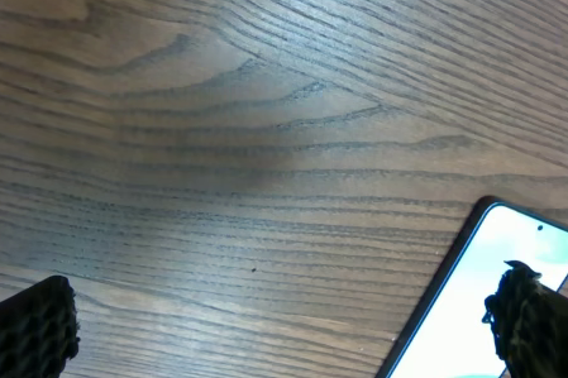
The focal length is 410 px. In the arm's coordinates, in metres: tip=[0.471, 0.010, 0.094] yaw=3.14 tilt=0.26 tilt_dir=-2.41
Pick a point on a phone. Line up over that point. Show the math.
Phone: pixel (444, 350)
Spot straight below the gripper: (230, 165)
Error right in the picture ≈ 0.123 m
Error up in the picture ≈ -0.120 m
Picture right, in the arm's axes = (cos(yaw), sin(yaw)) = (cos(3.14), sin(3.14)) = (-1.000, 0.002)
Picture up, in the arm's axes = (-sin(yaw), cos(yaw)) = (-0.002, -1.000)
Move = error right · picture right + error up · picture up = 0.123 · (-1.000, 0.002) + (-0.120) · (-0.002, -1.000) = (-0.123, 0.120) m
New position = tip + move = (0.471, 0.010) + (-0.123, 0.120) = (0.348, 0.130) m
Length of the move = √((-0.123)² + 0.120²) = 0.172 m
Already lined up (within 0.02 m)? 0.172 ≥ 0.02, so no
